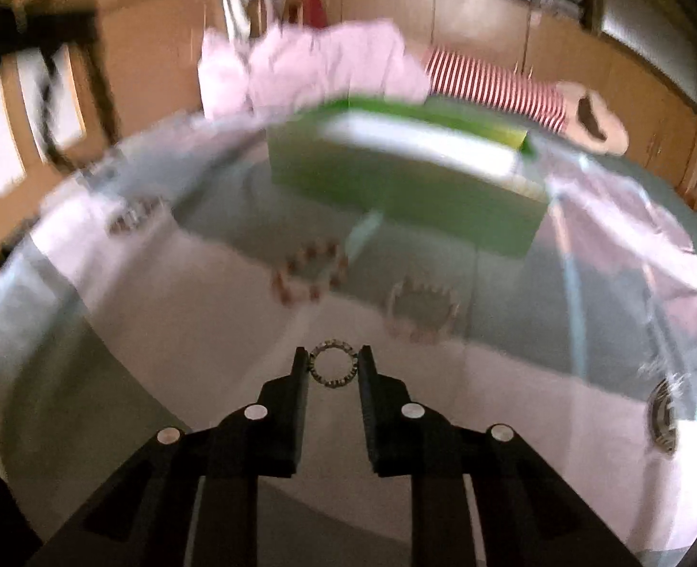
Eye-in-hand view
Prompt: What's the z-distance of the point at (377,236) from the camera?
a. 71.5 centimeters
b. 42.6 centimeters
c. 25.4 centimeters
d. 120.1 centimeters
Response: c.

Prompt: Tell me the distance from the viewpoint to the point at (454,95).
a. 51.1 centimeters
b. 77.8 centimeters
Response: b.

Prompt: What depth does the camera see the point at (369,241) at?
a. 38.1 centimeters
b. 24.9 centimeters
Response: b.

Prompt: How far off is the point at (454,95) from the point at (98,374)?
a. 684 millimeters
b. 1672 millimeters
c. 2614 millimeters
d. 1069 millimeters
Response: d.

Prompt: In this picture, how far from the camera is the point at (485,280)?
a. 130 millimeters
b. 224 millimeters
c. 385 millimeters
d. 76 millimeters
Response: b.

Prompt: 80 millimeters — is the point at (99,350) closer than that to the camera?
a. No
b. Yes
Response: a.

